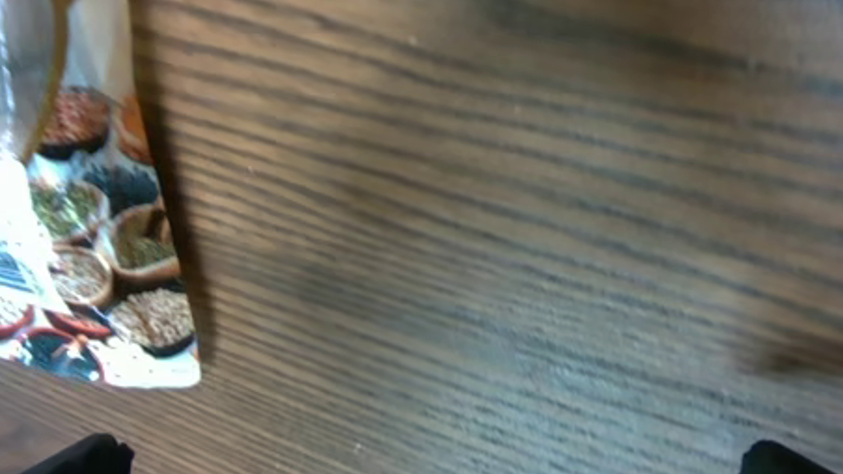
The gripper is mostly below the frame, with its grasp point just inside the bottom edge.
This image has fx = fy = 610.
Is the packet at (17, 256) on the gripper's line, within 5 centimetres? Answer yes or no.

no

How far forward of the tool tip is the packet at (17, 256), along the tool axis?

37 millimetres

